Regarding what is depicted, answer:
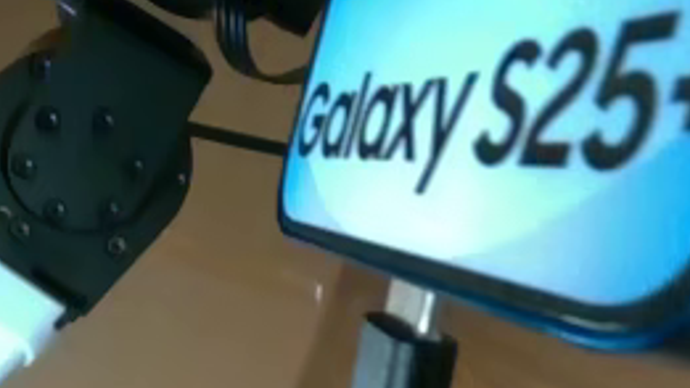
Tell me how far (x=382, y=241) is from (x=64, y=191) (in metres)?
0.177

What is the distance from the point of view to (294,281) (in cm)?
94.5

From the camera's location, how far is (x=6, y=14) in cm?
79.3

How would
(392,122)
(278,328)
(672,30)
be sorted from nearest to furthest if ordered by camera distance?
1. (672,30)
2. (392,122)
3. (278,328)

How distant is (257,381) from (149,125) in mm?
747

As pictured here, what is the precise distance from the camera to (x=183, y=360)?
0.920 metres

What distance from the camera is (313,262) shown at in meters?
0.949

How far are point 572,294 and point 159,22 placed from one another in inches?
7.97

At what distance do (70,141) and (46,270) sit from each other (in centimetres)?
3.7

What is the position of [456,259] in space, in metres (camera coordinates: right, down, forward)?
(0.008, 0.005, 0.062)

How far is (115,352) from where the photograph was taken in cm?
90.0

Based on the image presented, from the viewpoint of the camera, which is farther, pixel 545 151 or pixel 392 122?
pixel 392 122

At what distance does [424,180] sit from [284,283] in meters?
0.881

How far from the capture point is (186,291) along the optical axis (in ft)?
2.998

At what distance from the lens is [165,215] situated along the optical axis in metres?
0.242

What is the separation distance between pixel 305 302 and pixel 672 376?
21.85 inches

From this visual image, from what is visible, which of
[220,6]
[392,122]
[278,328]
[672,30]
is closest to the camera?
[672,30]

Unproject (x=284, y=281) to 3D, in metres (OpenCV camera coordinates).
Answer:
(-0.066, 0.097, 0.942)

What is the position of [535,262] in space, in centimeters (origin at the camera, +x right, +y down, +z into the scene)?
(1.2, 0.4, 5.3)

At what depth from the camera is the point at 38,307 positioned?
0.786 ft

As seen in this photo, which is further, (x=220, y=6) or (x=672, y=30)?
(x=220, y=6)

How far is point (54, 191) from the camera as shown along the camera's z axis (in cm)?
23.2

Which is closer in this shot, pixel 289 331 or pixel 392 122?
pixel 392 122
